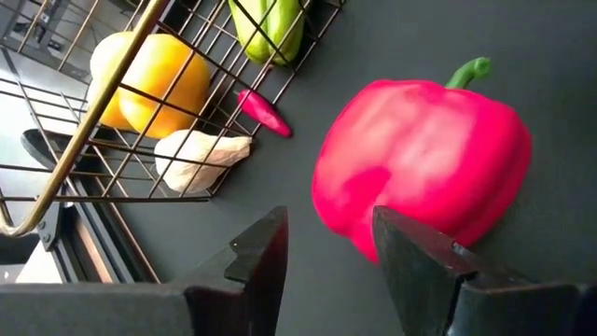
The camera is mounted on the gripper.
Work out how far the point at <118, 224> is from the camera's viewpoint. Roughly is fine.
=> 0.29 m
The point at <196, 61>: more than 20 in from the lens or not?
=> no
